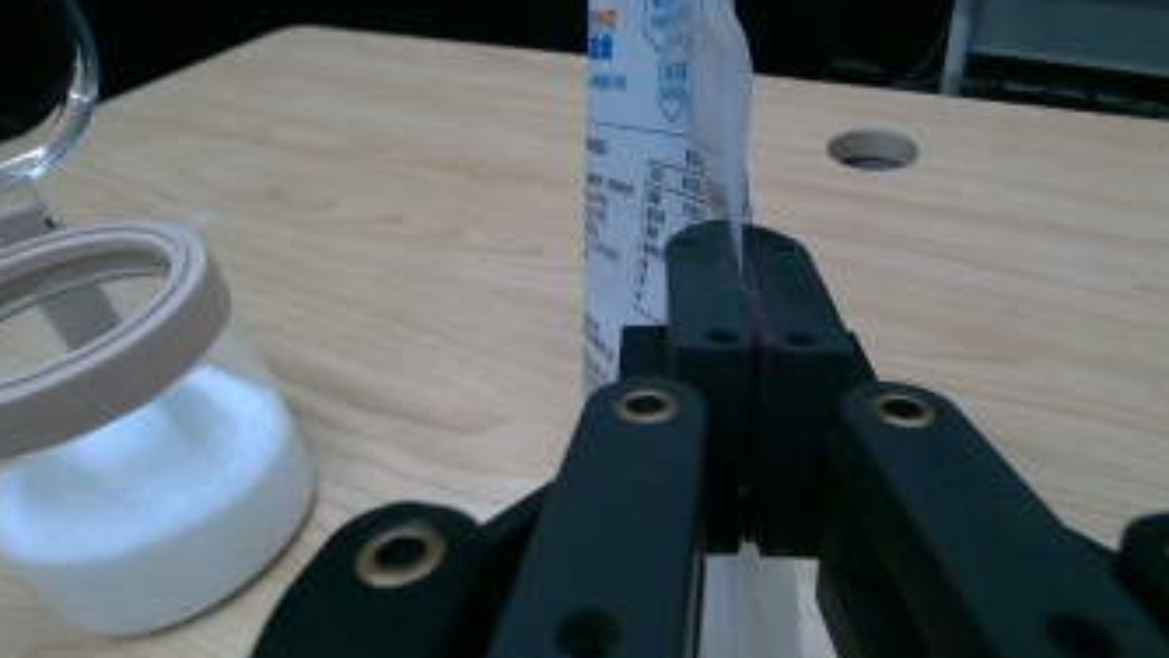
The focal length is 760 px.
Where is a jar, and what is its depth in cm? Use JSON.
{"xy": [120, 463], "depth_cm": 18.6}
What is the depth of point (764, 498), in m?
0.082
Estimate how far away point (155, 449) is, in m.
0.191
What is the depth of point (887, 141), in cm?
43.1
